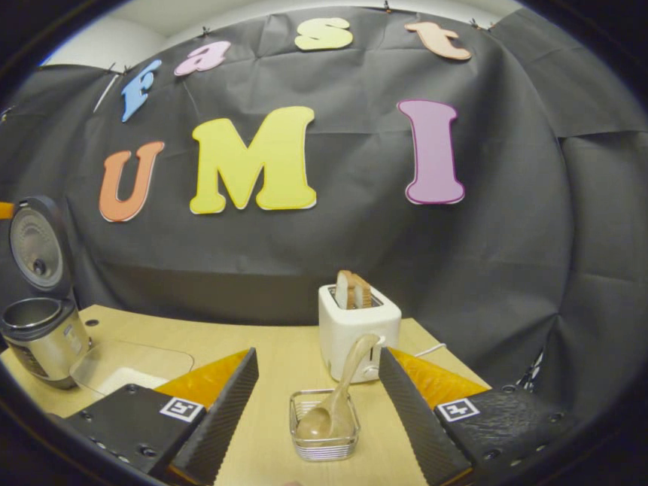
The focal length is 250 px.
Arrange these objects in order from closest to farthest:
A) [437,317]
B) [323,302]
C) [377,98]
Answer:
1. [323,302]
2. [377,98]
3. [437,317]

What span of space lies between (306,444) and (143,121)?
3.539ft

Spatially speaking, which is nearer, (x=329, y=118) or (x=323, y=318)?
(x=323, y=318)

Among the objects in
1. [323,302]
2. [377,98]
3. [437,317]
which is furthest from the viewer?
[437,317]

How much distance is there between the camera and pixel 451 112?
48.6 centimetres

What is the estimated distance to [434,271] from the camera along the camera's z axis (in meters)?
0.587

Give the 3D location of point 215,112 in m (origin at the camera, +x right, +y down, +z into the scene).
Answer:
(-0.310, -0.447, 0.587)

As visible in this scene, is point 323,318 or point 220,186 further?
point 220,186

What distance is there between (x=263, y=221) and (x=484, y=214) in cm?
55.3

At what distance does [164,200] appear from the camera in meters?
0.610

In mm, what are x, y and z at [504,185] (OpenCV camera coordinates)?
(471, -182, 507)

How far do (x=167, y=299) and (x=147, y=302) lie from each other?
0.363ft

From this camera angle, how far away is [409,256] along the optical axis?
0.576 metres

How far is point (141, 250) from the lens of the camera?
24.38 inches

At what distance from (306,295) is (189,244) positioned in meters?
0.357

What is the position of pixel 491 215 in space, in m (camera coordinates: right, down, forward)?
(0.426, -0.089, 0.525)

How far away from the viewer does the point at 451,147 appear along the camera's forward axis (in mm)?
499

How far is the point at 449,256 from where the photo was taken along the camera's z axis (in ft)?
1.866

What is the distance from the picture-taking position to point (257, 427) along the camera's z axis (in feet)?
0.832

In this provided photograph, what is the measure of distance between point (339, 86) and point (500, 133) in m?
0.461

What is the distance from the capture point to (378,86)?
1.729ft

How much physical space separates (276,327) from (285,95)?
728 millimetres

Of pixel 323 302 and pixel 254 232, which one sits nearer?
pixel 323 302
